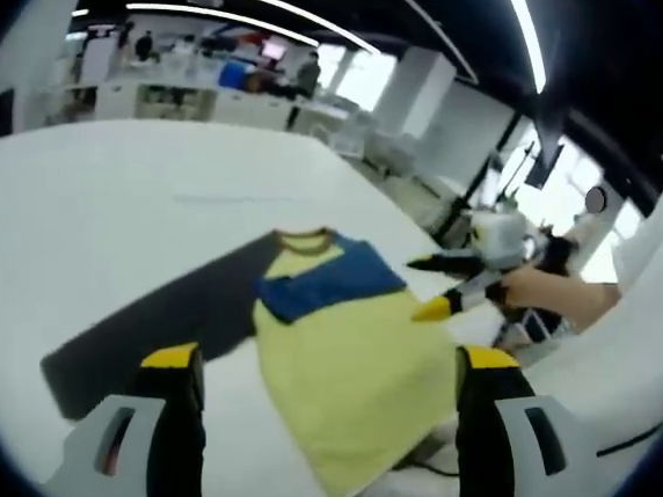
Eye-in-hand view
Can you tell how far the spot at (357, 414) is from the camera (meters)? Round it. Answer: 0.3 m, roughly.
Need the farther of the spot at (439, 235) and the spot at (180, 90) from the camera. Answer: The spot at (180, 90) is further.
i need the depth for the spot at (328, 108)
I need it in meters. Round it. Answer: Its depth is about 3.1 m.
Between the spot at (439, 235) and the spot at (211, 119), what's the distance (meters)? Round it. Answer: Best guess: 2.1 m.
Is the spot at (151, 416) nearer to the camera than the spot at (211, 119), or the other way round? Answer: Closer: the spot at (151, 416)
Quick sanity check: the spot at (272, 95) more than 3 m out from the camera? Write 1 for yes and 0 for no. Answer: 0
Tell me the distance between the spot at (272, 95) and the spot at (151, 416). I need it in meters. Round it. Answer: Somewhere around 2.7 m.
